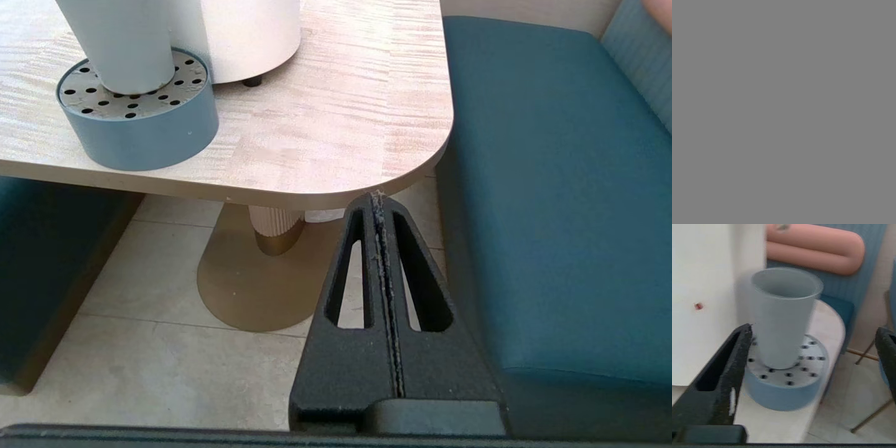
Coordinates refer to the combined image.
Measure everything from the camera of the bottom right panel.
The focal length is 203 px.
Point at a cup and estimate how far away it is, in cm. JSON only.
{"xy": [785, 317], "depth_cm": 21.5}
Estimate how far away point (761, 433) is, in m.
0.253
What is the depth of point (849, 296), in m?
1.193
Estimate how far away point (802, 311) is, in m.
0.216
